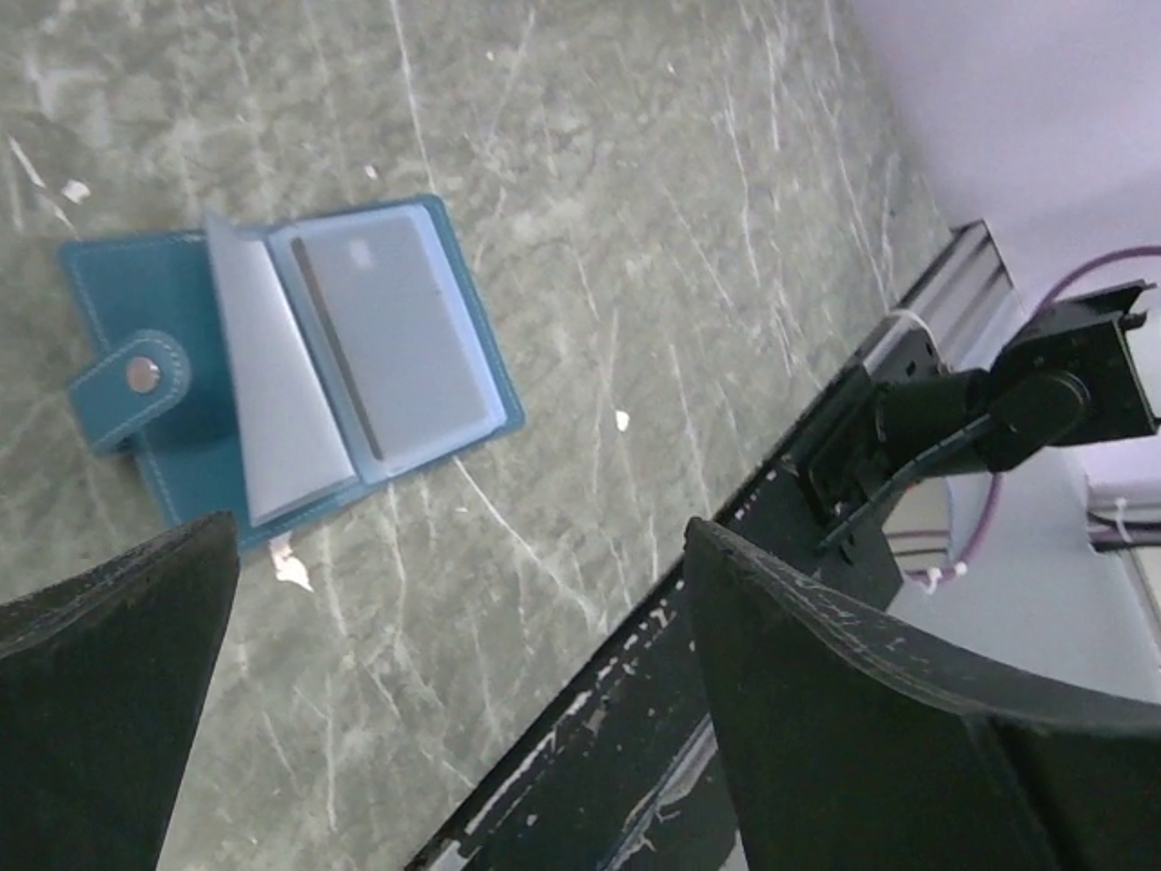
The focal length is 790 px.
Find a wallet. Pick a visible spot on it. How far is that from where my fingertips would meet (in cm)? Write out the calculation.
Where the fingertips would meet: at (457, 532), depth ~ 14.9 cm
Wallet: at (296, 372), depth ~ 26.8 cm
Ahead = object depth - fingertip depth = 26.8 - 14.9 = 11.9 cm
Right of the fingertips ~ -6.0 cm
Down from the fingertips ~ -4.0 cm
Distance = sqrt(ahead**2 + right**2 + down**2) = sqrt(11.9**2 + (-6.0)**2 + (-4.0)**2) = 13.9 cm
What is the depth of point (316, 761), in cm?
26.7
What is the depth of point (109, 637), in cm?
10.0
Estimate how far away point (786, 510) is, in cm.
43.8
